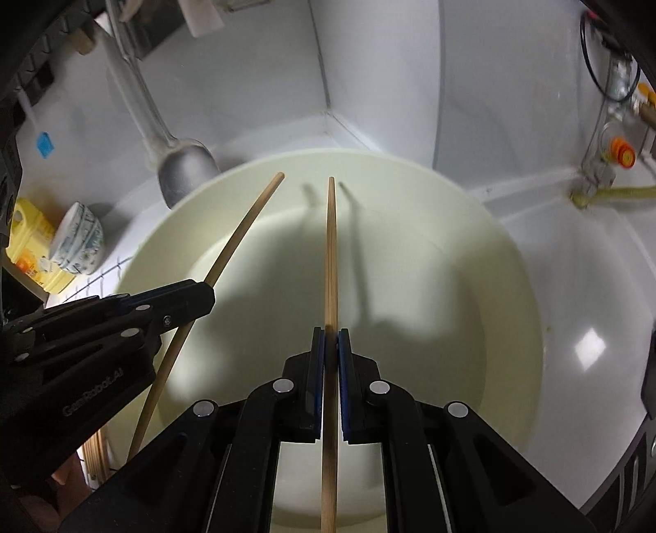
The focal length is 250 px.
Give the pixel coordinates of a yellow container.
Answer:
[29, 238]

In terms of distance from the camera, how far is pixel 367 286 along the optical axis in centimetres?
18.0

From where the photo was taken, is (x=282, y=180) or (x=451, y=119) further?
(x=282, y=180)

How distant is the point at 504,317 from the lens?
124mm

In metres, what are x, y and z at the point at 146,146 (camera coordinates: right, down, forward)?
(-0.277, -0.202, 0.267)

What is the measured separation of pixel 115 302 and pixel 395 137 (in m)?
0.245

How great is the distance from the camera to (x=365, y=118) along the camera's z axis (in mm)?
242

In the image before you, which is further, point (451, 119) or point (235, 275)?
point (235, 275)

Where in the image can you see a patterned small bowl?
(78, 238)

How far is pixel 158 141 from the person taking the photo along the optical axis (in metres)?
0.272

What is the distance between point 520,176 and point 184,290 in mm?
313

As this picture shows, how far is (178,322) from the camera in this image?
10.6cm

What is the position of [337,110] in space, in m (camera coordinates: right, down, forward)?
(0.012, -0.251, 0.313)

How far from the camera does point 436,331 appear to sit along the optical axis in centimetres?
15.6

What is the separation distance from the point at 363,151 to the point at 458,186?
80 mm

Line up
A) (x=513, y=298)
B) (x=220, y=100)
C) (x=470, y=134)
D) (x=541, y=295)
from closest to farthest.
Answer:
1. (x=513, y=298)
2. (x=470, y=134)
3. (x=541, y=295)
4. (x=220, y=100)

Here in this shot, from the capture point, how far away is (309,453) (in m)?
0.127

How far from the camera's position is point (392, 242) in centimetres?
19.7

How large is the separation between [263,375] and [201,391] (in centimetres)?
5.3
